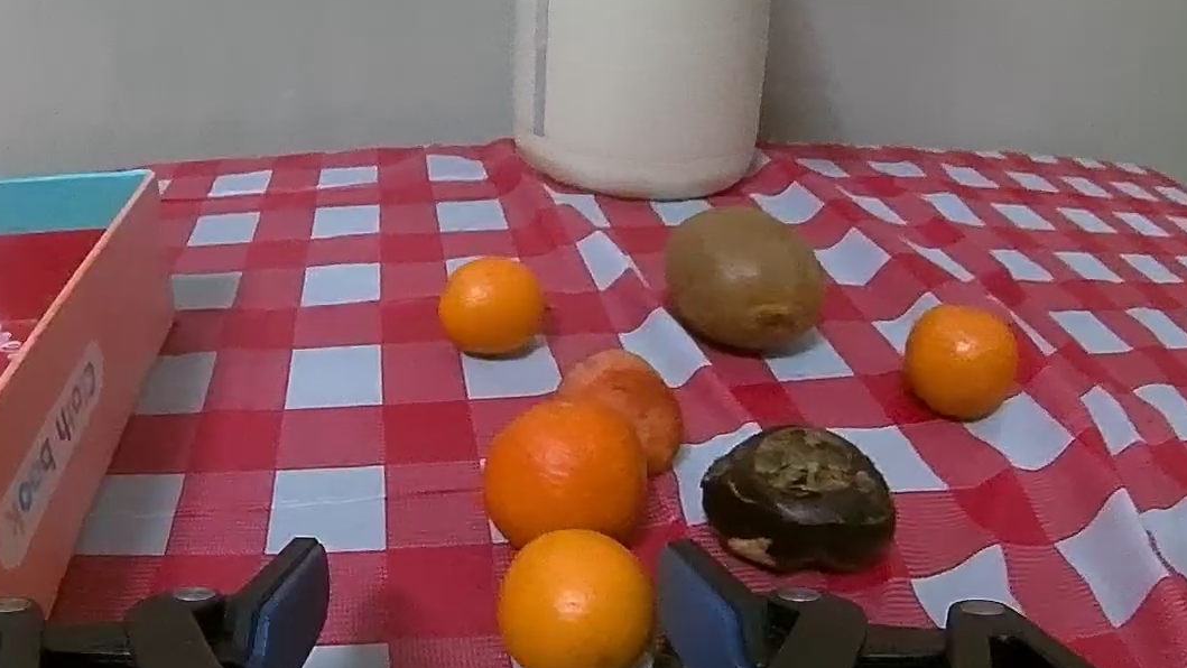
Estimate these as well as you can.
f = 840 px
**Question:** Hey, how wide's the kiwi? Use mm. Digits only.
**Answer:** 55

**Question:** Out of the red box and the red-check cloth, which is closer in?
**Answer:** red box

